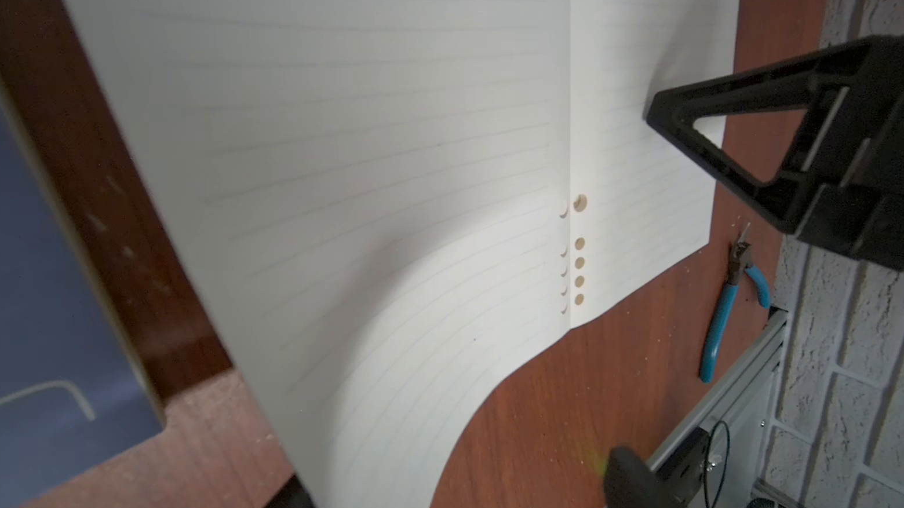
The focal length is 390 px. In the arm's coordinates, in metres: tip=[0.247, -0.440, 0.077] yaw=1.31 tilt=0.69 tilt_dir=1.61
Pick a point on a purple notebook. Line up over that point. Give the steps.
Purple notebook: pixel (16, 273)
Spot straight below the gripper: (382, 355)
Error right in the image ≈ -0.075 m
Error up in the image ≈ 0.046 m
Image right, in the arm's axes = (cos(yaw), sin(yaw)) = (cos(1.31), sin(1.31)) = (0.258, 0.966)
Image up, in the arm's axes = (-sin(yaw), cos(yaw)) = (-0.966, 0.258)
Move = error right * image right + error up * image up = -0.075 * (0.258, 0.966) + 0.046 * (-0.966, 0.258) = (-0.064, -0.061) m
Goal = tip + move = (0.247, -0.440) + (-0.064, -0.061) = (0.183, -0.501) m
Distance to move = sqrt((-0.064)^2 + (-0.061)^2) = 0.088 m
Already lined up (within 0.02 m)? 0.088 >= 0.02, so no
